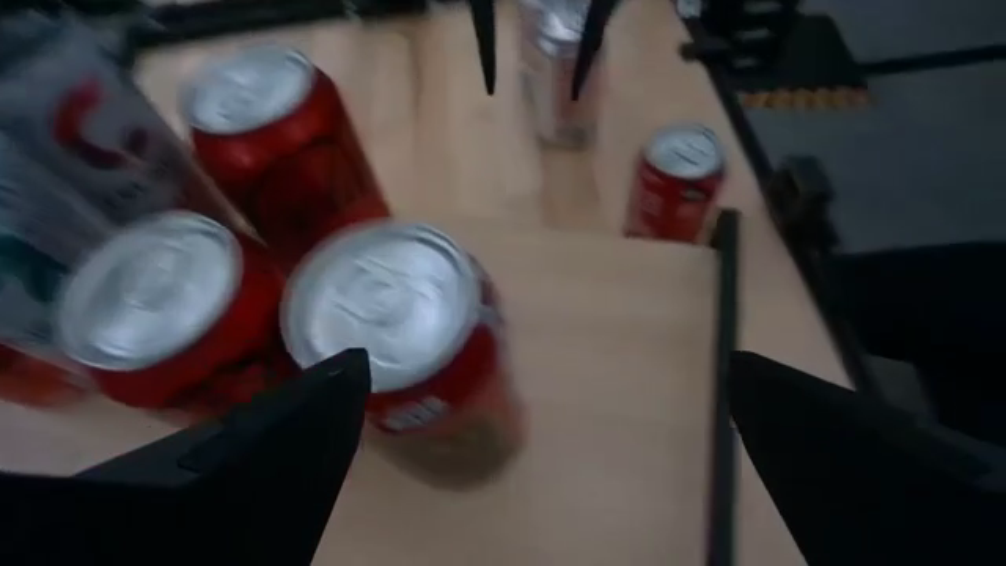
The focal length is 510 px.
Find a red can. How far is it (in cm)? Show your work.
Location: (280, 156)
Endpoints: (217, 181), (348, 115)
Size in pixels = sqrt((348 - 217)**2 + (181 - 115)**2) = 147 px
Actual size ~ 5.8 cm
Depth = focal length * actual size / size in pixels = 510 * 5.8 / 147 = 20.1 cm
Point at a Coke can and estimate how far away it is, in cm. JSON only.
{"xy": [563, 115], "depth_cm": 49.7}
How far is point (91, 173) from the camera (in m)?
0.193
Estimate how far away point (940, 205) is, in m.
1.423
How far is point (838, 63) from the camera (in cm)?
171.0
